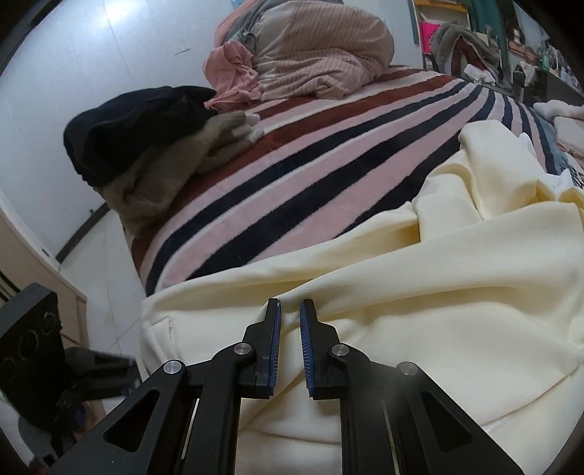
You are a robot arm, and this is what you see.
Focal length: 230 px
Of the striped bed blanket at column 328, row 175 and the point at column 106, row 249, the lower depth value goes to the striped bed blanket at column 328, row 175.
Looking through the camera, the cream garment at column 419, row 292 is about 9.5 centimeters away.
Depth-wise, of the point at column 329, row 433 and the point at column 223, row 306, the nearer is the point at column 329, row 433.
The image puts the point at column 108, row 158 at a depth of 17.7 centimeters.
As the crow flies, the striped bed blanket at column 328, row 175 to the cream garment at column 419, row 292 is 17.2 centimeters.
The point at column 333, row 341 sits 8.6 centimeters from the camera.
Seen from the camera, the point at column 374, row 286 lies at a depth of 10.4 centimeters.
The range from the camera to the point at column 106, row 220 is 151.1 centimeters.
